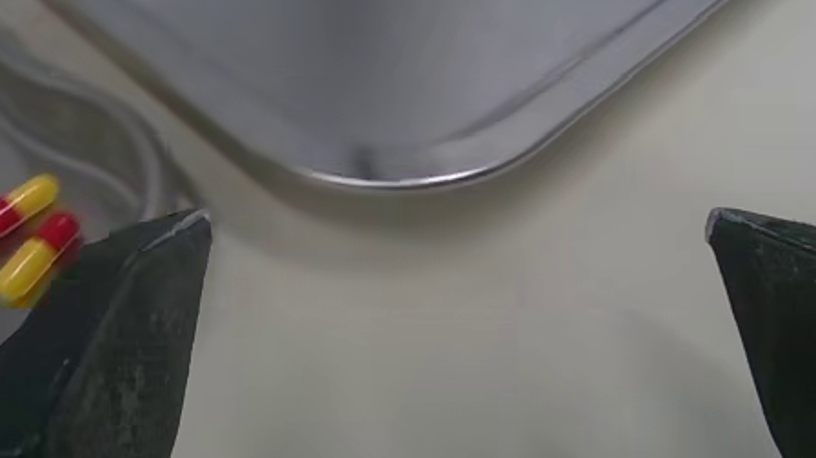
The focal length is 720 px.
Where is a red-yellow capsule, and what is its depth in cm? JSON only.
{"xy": [33, 258], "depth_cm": 15.0}
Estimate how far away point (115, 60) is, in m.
0.206
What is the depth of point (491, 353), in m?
0.142
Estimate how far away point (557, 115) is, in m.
0.167
